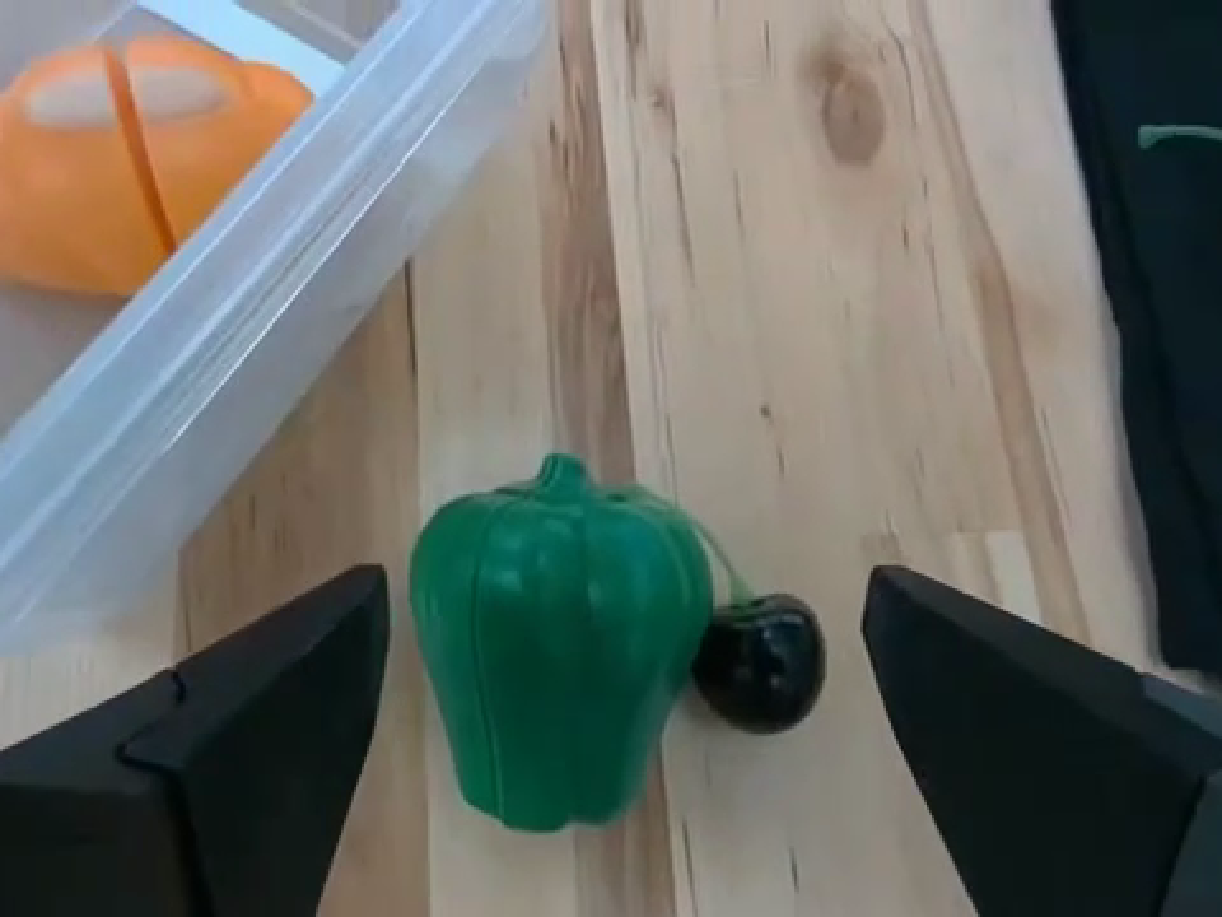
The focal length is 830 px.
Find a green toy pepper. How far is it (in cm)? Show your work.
Pixel: (561, 574)
Opposite edges: (471, 801), (604, 489)
Apparent size = √((604 − 471)² + (801 − 489)²) = 339 px
Physical size ≈ 5.4 cm
Depth = focal length × physical size / apparent size = 830 × 5.4 / 339 = 13.2 cm
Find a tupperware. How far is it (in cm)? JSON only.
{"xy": [36, 482], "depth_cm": 8.4}
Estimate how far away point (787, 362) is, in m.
0.188
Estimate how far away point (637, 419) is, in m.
0.178
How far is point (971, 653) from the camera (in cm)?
8.4
